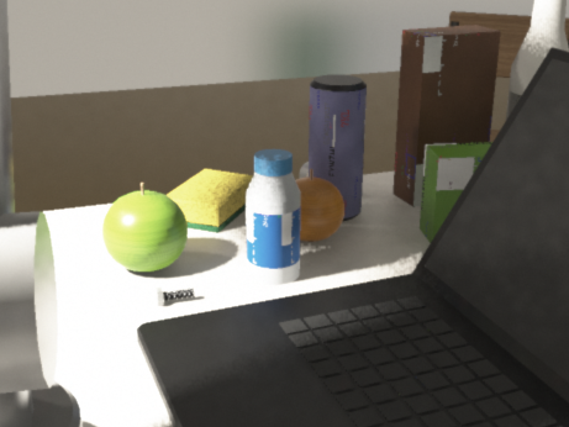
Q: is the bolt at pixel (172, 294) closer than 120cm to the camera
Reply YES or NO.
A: YES
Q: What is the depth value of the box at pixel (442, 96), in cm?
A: 78.8cm
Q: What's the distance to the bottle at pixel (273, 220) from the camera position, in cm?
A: 64.0cm
